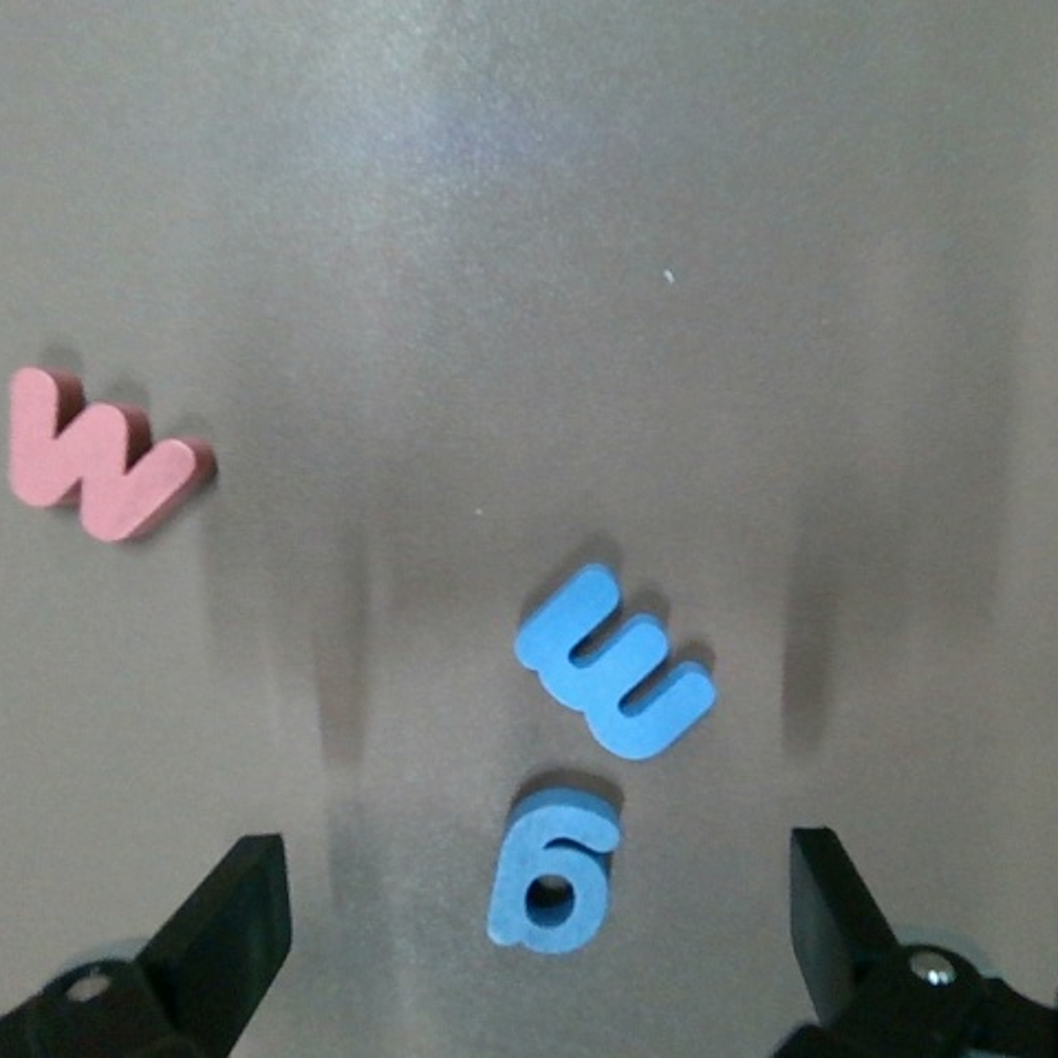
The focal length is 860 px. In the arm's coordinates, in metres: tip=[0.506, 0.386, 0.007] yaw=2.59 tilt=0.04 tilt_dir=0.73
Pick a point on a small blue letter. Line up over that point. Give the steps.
Small blue letter: pixel (560, 836)
Going straight down, the gripper lands at: (543, 830)
Error right in the image ≈ 0.003 m
Error up in the image ≈ -0.004 m
Image right, in the arm's axes = (cos(yaw), sin(yaw)) = (cos(2.59), sin(2.59)) = (-0.852, 0.524)
Image up, in the arm's axes = (-sin(yaw), cos(yaw)) = (-0.524, -0.852)
Move = error right × image right + error up × image up = 0.003 × (-0.852, 0.524) + (-0.004) × (-0.524, -0.852) = (0.000, 0.005) m
Target = tip + move = (0.506, 0.386) + (0.000, 0.005) = (0.506, 0.391) m
Distance to move = √(0.000² + 0.005²) = 0.005 m
Already lined up (within 0.02 m)? 0.005 < 0.02, so yes
